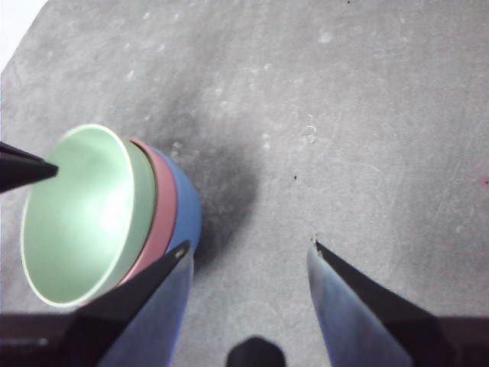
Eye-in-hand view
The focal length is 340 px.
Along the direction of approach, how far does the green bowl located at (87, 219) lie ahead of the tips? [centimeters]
Still 18.0 cm.
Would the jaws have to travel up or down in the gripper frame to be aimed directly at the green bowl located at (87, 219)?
Go down.
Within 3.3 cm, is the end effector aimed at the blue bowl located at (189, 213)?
No
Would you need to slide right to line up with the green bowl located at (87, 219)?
No
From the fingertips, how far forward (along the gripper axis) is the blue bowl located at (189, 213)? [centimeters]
Roughly 13.6 cm.
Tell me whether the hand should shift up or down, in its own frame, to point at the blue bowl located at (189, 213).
Move down.
